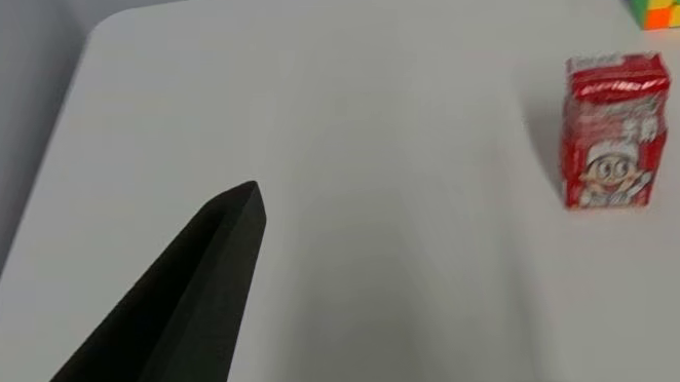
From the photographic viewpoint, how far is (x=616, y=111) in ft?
1.016

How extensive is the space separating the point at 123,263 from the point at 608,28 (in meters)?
0.359

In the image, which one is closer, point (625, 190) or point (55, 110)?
point (625, 190)

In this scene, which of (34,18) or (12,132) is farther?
(34,18)

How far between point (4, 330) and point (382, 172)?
8.98 inches

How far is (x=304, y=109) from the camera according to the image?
473mm

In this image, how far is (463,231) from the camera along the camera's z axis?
373mm

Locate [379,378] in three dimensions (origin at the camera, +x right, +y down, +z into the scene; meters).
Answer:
(0.020, 0.093, 0.326)

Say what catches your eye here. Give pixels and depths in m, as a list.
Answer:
- milk (613, 130): 0.318 m

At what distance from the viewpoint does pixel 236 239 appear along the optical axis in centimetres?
11.3

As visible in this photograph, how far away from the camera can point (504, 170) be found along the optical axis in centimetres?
39.5

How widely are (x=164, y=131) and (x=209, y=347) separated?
1.332 ft

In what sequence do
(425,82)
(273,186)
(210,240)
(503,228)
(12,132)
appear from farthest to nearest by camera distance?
(12,132) → (425,82) → (273,186) → (503,228) → (210,240)

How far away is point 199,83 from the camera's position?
1.694ft

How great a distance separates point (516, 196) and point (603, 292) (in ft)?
0.265

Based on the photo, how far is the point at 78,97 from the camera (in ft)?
1.754

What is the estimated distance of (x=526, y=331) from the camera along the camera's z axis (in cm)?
32.3

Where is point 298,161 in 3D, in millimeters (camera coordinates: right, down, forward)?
(-24, -18, 440)
